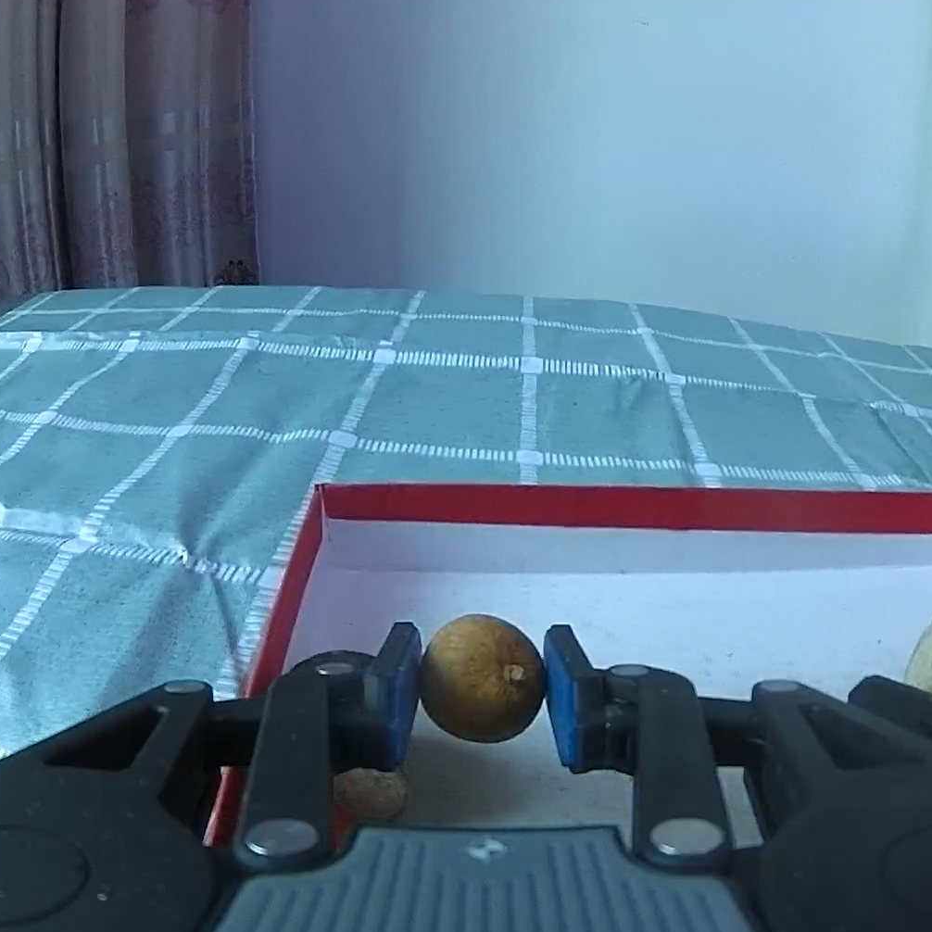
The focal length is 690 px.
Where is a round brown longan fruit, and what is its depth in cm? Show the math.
Location: (482, 681)
Opposite edges: (455, 734), (510, 624)
Apparent size = sqrt((510 - 455)^2 + (734 - 624)^2) = 123 px
True size ≈ 2.5 cm
Depth = focal length * true size / apparent size = 690 * 2.5 / 123 = 14.0 cm
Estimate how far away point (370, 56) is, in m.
0.994
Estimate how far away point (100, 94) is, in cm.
73.6
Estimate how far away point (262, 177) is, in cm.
115.1
